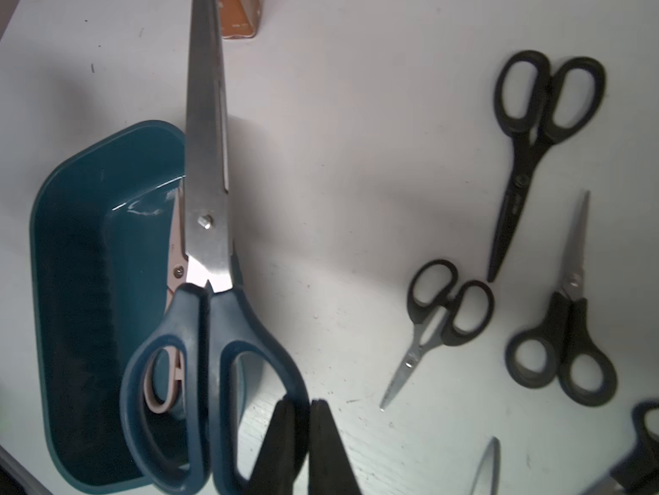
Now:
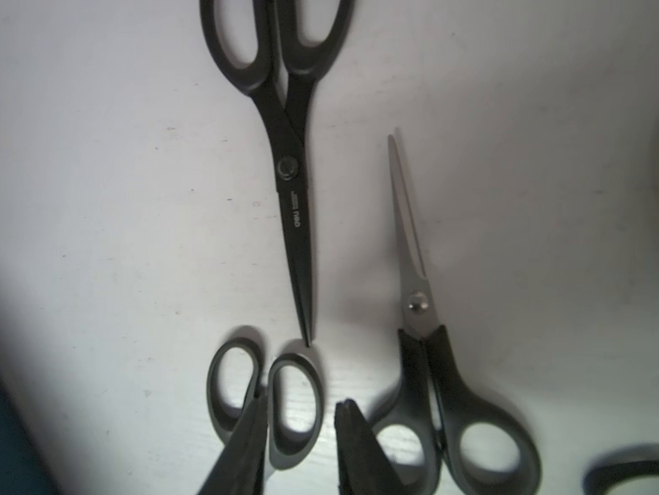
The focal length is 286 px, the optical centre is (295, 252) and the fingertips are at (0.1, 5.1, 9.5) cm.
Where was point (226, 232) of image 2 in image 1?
[458, 199]
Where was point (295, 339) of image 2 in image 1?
[482, 275]
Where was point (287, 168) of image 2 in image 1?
[523, 180]
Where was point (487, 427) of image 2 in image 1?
[591, 359]
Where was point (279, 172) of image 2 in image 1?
[517, 180]
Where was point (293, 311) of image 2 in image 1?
[486, 260]
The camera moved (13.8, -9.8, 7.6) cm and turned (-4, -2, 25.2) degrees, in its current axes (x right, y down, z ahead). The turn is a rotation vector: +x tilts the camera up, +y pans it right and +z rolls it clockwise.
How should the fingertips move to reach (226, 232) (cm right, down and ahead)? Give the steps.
Match in image 1: (458, 199)
Lens distortion: small
With the camera's turn undone = (458, 199) rotated by (4, 2, -25.2) degrees = (431, 108)
Disparity in x = 431 − 226 = 205 px
Pixels from centre = 431 − 295 = 136 px
Depth = (focal length × move right − pixels from centre × move ahead) ÷ disparity = (286 × 13.8 − 136 × 7.6) ÷ 205 = (3946.8 − 1033.6) ÷ 205 = 2913.2 ÷ 205 = 14.2 cm
Right of the camera = (x − centre x) × depth ÷ focal length = (226 − 295) × 14.2 ÷ 286 = -3.4 cm
Down from the camera = (y − centre y) × depth ÷ focal length = (232 − 252) × 14.2 ÷ 286 = -1.0 cm
Offset = (right, down, depth) − fingertips = (-3.4, -1.0, 14.2) − (0.1, 5.1, 9.5) = (-3.5, -6.1, 4.7) cm
Between the fingers? no
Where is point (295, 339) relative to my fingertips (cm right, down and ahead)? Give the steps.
Match in image 1: (482, 275)
Lens distortion: small
With the camera's turn undone = (482, 275) rotated by (4, 2, -25.2) degrees = (485, 169)
Disparity in x = 485 − 295 = 190 px
Pixels from centre = 485 − 295 = 190 px
Depth = (focal length × move right − pixels from centre × move ahead) ÷ disparity = (286 × 13.8 − 190 × 7.6) ÷ 190 = (3946.8 − 1444) ÷ 190 = 2502.8 ÷ 190 = 13.2 cm
Right of the camera ≈ 0.0 cm
Down from the camera ≈ 3.7 cm
Offset = (right, down, depth) − fingertips = (0.0, 3.7, 13.2) − (0.1, 5.1, 9.5) = (-0.1, -1.4, 3.7) cm
Between the fingers? no
